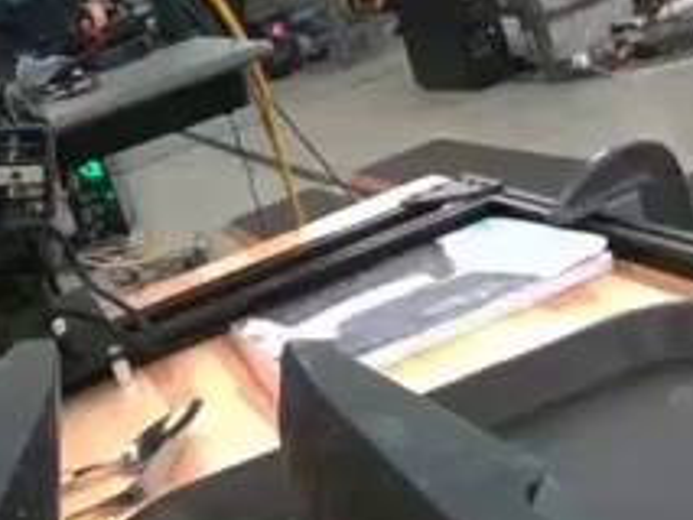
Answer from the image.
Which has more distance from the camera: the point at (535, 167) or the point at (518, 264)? Probably the point at (535, 167).
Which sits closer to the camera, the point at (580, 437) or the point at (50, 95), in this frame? The point at (580, 437) is the nearer one.
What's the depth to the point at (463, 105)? 16.1 feet, roughly.
